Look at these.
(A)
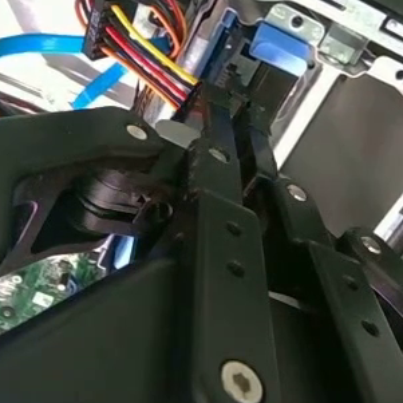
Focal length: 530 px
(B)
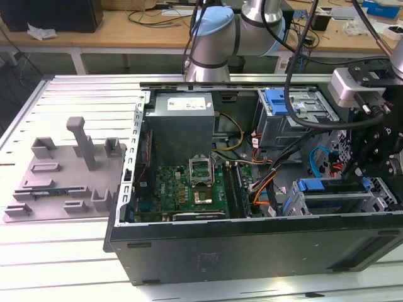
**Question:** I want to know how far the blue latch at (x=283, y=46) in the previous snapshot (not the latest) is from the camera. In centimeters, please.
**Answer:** 15.3

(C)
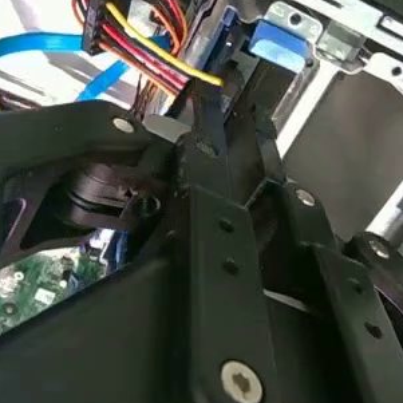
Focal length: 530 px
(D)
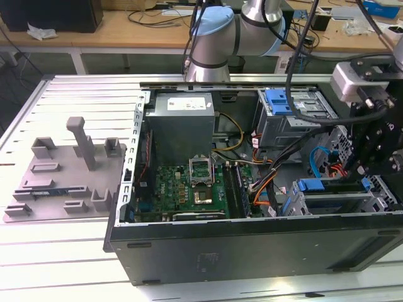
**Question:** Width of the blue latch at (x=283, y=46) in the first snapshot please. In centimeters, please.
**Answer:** 1.0

